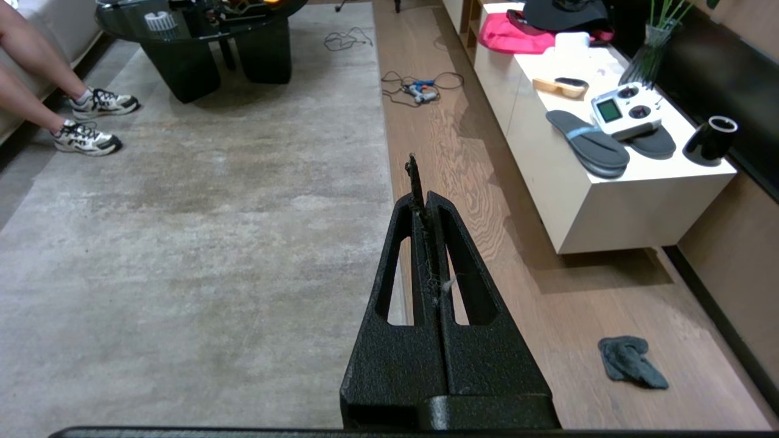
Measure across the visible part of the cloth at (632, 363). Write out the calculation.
Actual size ≈ 11.8 cm
Edges: (629, 381), (639, 337)
Size in the image = √((639 - 629)² + (381 - 337)²) = 45 px
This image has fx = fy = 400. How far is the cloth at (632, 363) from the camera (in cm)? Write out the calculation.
Distance = focal length × actual size / size in the image = 400 × 11.8 / 45 = 104.9 cm
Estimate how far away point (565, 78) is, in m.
1.16
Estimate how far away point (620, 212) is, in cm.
104.0
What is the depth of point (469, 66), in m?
2.12
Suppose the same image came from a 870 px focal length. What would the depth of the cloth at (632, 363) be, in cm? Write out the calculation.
Distance = focal length × actual size / size in the image = 870 × 11.8 / 45 = 228.1 cm
